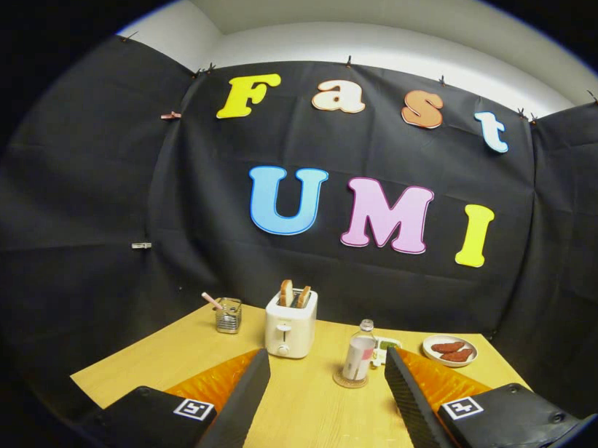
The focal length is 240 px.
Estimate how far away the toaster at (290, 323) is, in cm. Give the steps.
True span: about 12.9 cm
Endpoints: (265, 323), (315, 324)
Span in the image = sqrt((315 - 265)^2 + (324 - 323)^2) = 50 px
Distance = focal length * true span / span in the image = 240 * 12.9 / 50 = 61.9 cm
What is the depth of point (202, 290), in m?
0.96
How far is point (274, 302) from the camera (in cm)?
63.4
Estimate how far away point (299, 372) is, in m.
0.53
